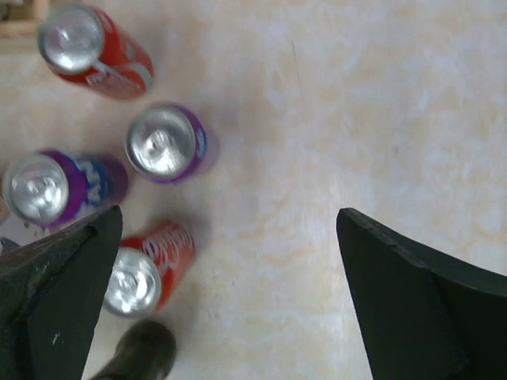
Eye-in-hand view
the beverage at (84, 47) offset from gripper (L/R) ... 113 millimetres to the left
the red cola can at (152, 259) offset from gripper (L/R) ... 61 millimetres to the left
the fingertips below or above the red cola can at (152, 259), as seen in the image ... above
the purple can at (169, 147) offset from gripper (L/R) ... 48 millimetres to the left
